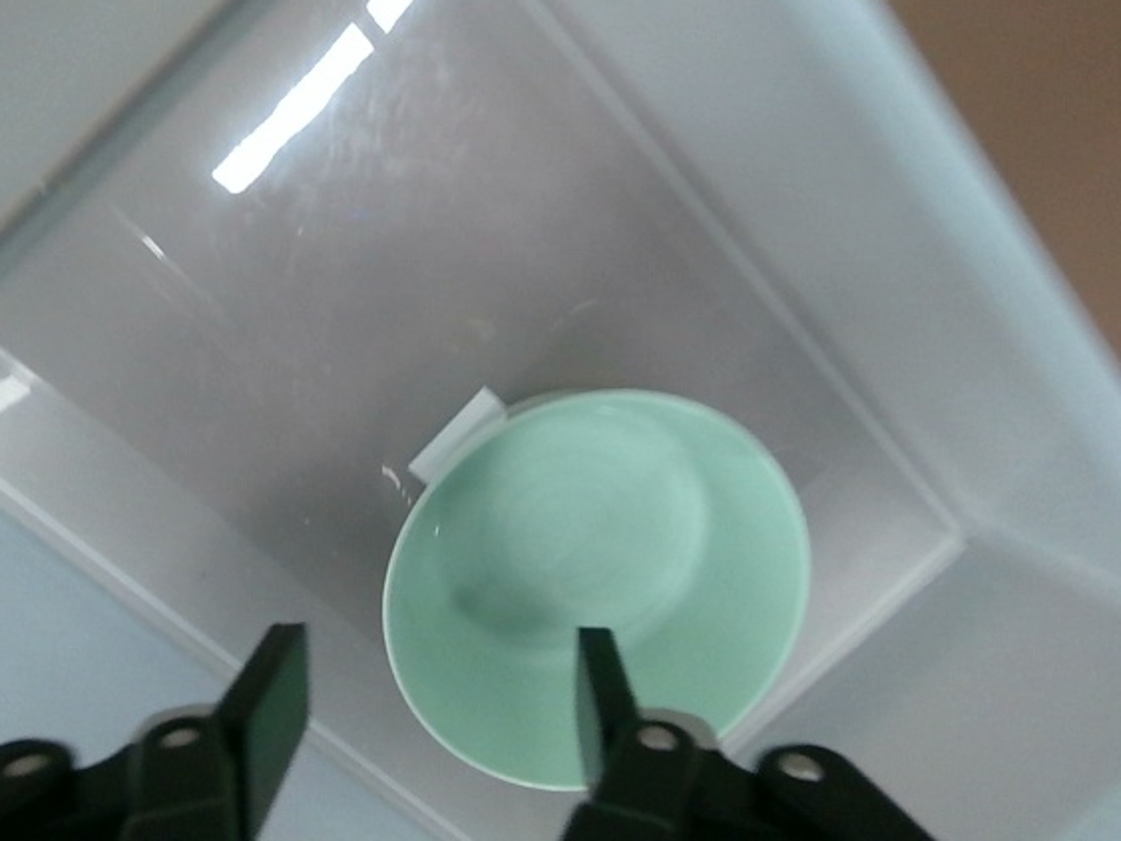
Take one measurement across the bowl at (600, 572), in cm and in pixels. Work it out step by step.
True size ≈ 12.7 cm
Opposite edges: (391, 661), (799, 502)
Size in pixels = sqrt((799 - 391)^2 + (661 - 502)^2) = 438 px
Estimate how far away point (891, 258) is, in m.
0.238
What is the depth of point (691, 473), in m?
0.255
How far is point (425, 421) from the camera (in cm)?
24.1
